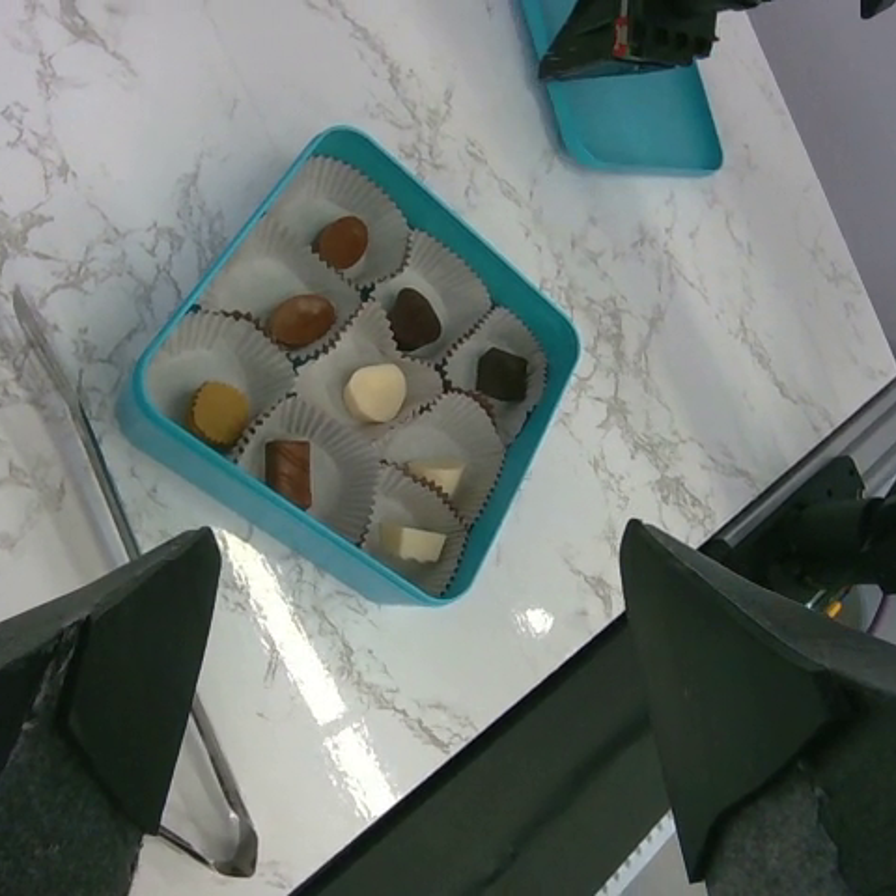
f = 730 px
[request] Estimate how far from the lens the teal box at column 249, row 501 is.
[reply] 13.0 inches
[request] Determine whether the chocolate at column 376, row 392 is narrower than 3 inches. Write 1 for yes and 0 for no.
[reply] 1
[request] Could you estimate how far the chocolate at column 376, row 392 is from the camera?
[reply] 15.3 inches
